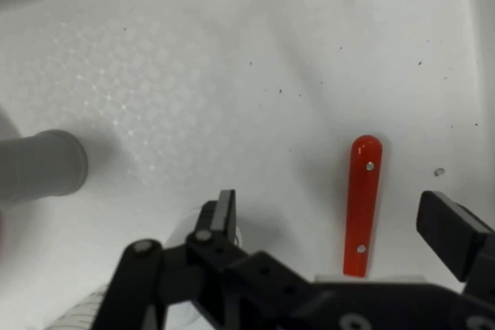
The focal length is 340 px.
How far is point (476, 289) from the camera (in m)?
0.085
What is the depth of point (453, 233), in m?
0.133
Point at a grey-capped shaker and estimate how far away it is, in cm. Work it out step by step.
Location: (28, 167)
Edges: (19, 137), (31, 200)
Size in pixels = sqrt((31 - 19)^2 + (200 - 137)^2) = 64 px
Physical size ≈ 3.7 cm
Distance = focal length * physical size / size in pixels = 340 * 3.7 / 64 = 19.7 cm
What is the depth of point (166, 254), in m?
0.109
